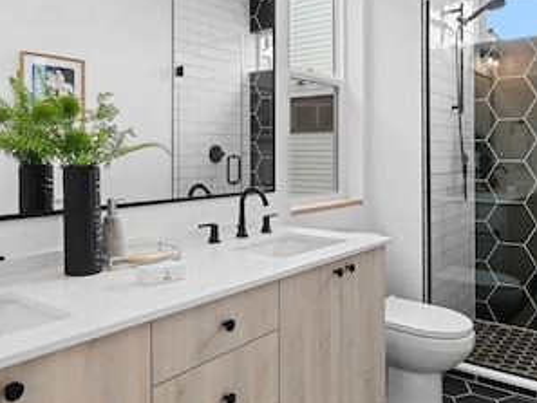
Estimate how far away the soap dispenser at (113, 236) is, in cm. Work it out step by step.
Endpoints: (111, 198), (114, 263)
Real size ≈ 19.5 cm
Size in the image = √((114 - 111)² + (263 - 198)²) = 65 px
Focal length ≈ 540 px
Depth = focal length · real size / size in the image = 540 · 19.5 / 65 = 162.0 cm
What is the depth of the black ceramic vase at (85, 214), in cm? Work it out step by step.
Endpoints: (81, 165), (83, 276)
Real size ≈ 30.6 cm
Size in the image = √((83 - 81)² + (276 - 165)²) = 111 px
Depth = focal length · real size / size in the image = 540 · 30.6 / 111 = 148.9 cm
